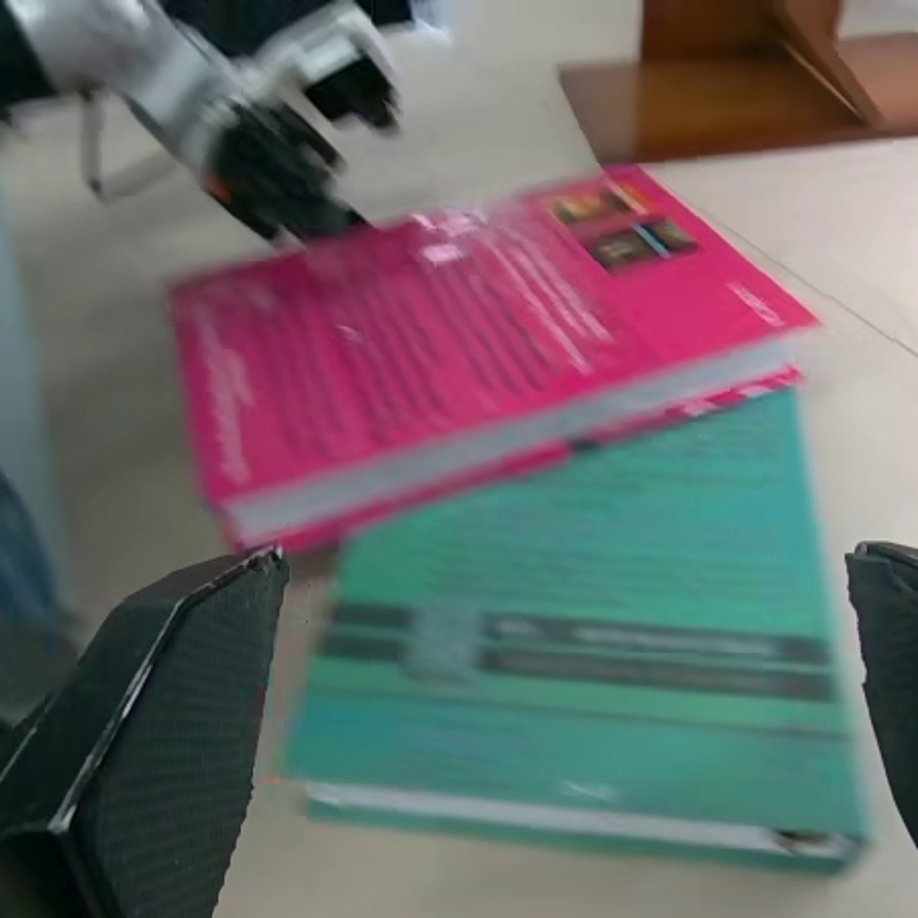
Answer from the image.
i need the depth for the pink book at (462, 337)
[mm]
328 mm
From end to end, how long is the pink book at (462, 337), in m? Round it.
0.24 m
